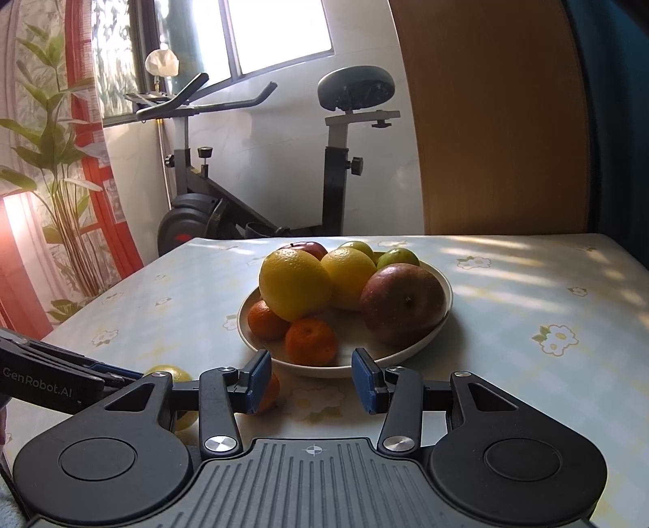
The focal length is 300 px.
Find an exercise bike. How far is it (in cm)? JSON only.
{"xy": [203, 209], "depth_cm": 101.0}
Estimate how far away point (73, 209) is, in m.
0.64
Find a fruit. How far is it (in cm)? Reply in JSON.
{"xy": [294, 281], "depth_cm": 23.0}
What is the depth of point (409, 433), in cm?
6.0
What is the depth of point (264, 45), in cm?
102.3
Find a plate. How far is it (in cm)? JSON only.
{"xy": [352, 334], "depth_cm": 25.4}
